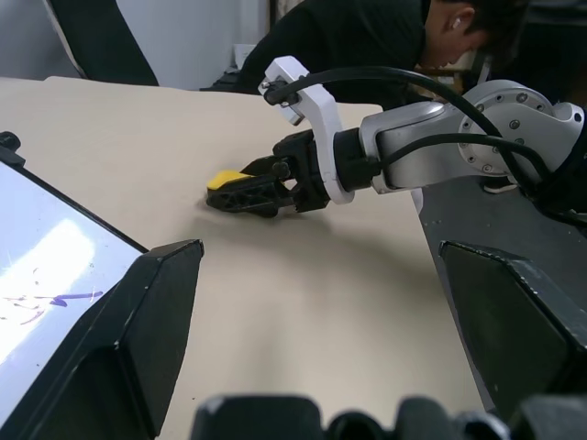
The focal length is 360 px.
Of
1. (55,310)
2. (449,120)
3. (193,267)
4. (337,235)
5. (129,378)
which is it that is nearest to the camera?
(129,378)

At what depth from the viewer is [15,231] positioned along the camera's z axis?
18.9 cm

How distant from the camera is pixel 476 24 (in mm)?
871

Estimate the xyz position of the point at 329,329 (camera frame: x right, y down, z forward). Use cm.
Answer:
(2.7, 7.9, 26.4)

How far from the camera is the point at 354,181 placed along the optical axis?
28.1 centimetres

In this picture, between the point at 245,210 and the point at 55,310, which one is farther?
the point at 245,210

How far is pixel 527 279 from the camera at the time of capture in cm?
6.9

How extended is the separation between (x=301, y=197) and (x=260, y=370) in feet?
0.464

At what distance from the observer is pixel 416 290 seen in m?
0.298

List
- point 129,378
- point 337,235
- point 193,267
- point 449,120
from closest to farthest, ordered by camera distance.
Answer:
point 129,378 < point 193,267 < point 449,120 < point 337,235

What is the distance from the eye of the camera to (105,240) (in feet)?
0.729

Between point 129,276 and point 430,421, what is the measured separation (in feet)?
0.190

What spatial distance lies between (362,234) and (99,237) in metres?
0.222

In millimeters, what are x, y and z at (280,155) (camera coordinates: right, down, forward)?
(-11, -56, 304)

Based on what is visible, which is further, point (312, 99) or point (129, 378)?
point (312, 99)

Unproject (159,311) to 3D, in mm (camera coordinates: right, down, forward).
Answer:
(-26, 17, 70)

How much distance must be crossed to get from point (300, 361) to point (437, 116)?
0.194 metres

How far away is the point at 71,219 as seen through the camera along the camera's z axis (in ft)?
0.709

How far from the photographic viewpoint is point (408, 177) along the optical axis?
0.272 meters

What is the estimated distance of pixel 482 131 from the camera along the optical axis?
0.238m

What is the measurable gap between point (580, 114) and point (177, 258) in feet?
0.881

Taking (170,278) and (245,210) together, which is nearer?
(170,278)

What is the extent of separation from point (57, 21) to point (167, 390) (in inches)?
37.01
